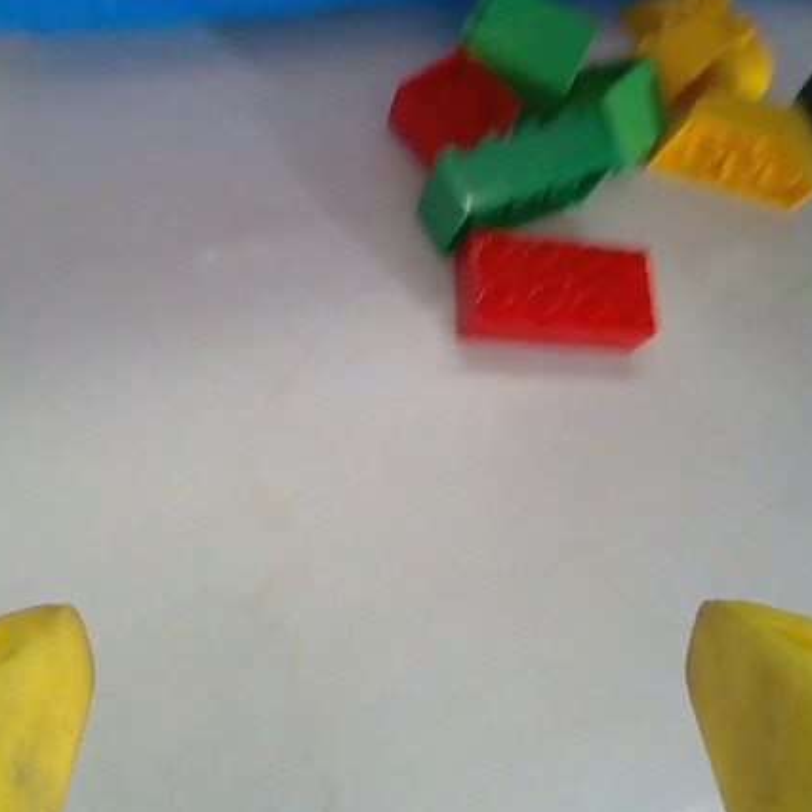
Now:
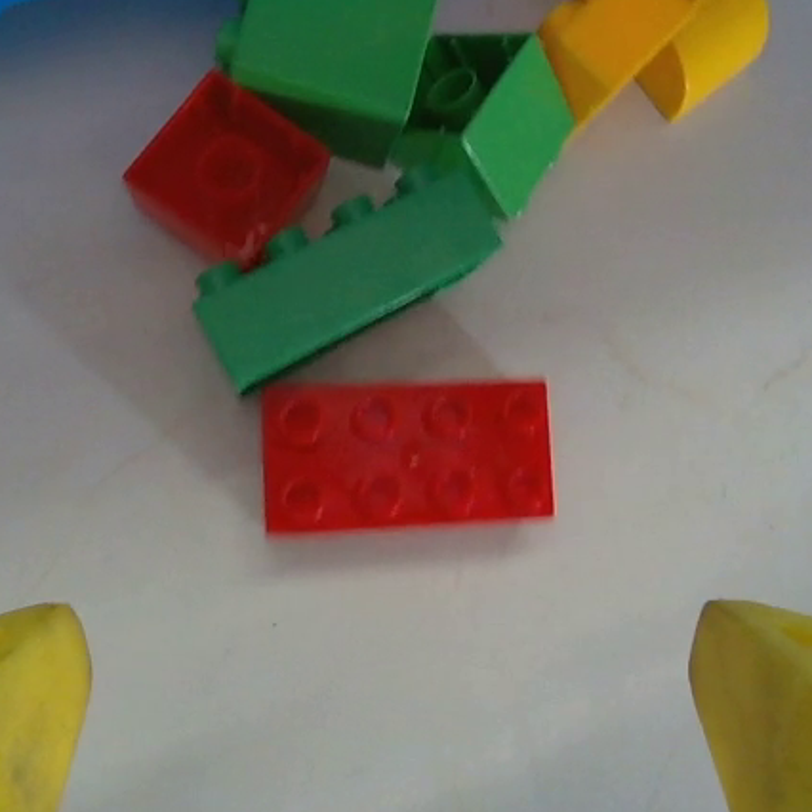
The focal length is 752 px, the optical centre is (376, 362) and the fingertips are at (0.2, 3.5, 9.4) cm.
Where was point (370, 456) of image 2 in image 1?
[538, 276]
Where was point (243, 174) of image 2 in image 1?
[467, 105]
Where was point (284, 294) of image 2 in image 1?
[491, 165]
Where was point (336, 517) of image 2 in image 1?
[517, 309]
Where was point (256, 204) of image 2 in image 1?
[472, 126]
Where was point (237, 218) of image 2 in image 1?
[462, 127]
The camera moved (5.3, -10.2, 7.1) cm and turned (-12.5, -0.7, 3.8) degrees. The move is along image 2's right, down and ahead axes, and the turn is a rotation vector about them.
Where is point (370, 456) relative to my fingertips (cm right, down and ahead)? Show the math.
Match in image 1: (538, 276)
Lens distortion: small
With the camera's turn undone = (538, 276) rotated by (12.5, 0.7, -3.8) degrees = (544, 91)
Shift in y = 91 − 456 = -365 px
Pixels from centre = 91 − 362 = -271 px
Depth = (focal length × move down − pixels from centre × move ahead) / shift = (752 × (-10.2) − (-271) × 7.1) / (-365) = (-7670.4 − (-1924.1)) / (-365) = -5746.3 / (-365) = 15.7 cm
Right of the camera = (x − centre x) × depth / focal length = (370 − 376) × 15.7 / 752 = -0.1 cm
Down from the camera = (y − centre y) × depth / focal length = (456 − 362) × 15.7 / 752 = 2.0 cm
Offset = (right, down, depth) − fingertips = (-0.1, 2.0, 15.7) − (0.2, 3.5, 9.4) = (-0.3, -1.5, 6.3) cm
Would the fingertips close on that exact spot? no
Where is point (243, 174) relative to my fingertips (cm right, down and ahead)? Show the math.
Match in image 1: (467, 105)
Lens distortion: small
With the camera's turn undone = (467, 105) rotated by (12.5, 0.7, -3.8) degrees = (462, -104)
Shift in y = -104 − 174 = -278 px
Pixels from centre = -104 − 362 = -466 px
Depth = (focal length × move down − pixels from centre × move ahead) / shift = (752 × (-10.2) − (-466) × 7.1) / (-278) = (-7670.4 − (-3308.6)) / (-278) = -4361.8 / (-278) = 15.7 cm
Right of the camera = (x − centre x) × depth / focal length = (243 − 376) × 15.7 / 752 = -2.8 cm
Down from the camera = (y − centre y) × depth / focal length = (174 − 362) × 15.7 / 752 = -3.9 cm
Offset = (right, down, depth) − fingertips = (-2.8, -3.9, 15.7) − (0.2, 3.5, 9.4) = (-3.0, -7.4, 6.3) cm
Would the fingertips close on that exact spot? no
